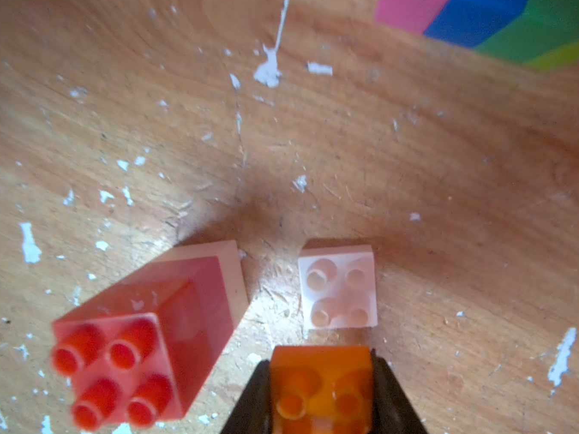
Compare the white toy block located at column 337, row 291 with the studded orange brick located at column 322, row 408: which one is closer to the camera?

studded orange brick

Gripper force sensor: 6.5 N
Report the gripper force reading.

6.5 N

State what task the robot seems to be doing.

stacking toy bricks

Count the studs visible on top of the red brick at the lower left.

four

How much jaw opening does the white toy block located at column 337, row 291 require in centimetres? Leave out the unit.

3.2

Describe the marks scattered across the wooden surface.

white flecks and scratches

